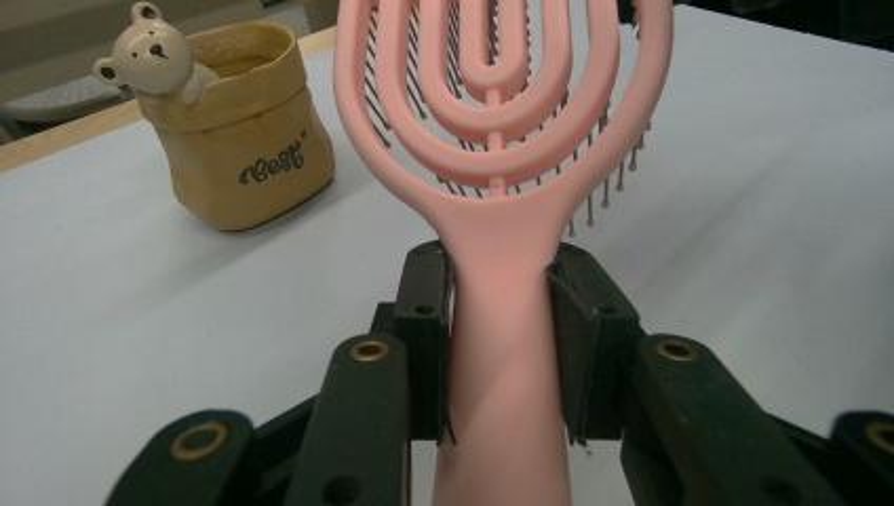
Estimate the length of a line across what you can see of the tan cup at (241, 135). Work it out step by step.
Actual span ≈ 10.1 cm
Endpoints: (202, 31), (272, 217)
Apparent span = √((272 − 202)² + (217 − 31)²) = 199 px
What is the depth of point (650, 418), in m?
0.061
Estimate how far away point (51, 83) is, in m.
1.110
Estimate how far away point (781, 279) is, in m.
0.195
